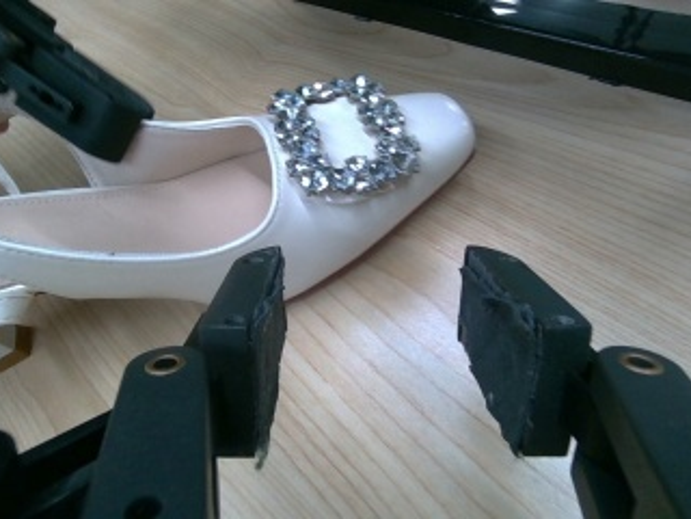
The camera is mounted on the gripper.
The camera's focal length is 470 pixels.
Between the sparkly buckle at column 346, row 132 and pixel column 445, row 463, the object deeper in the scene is the sparkly buckle at column 346, row 132.
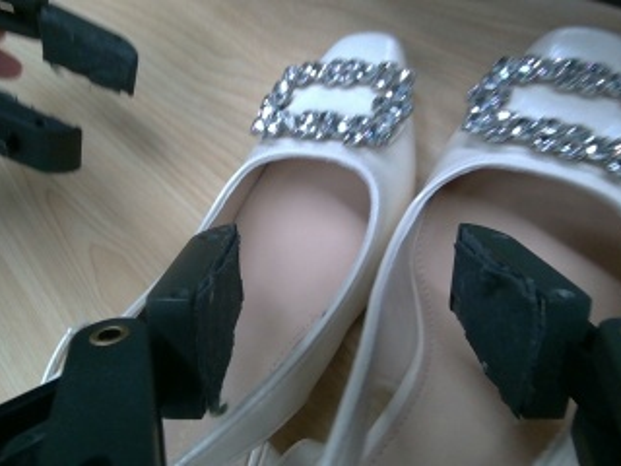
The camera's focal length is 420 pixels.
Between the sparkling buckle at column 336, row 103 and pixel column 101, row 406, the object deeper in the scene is the sparkling buckle at column 336, row 103.
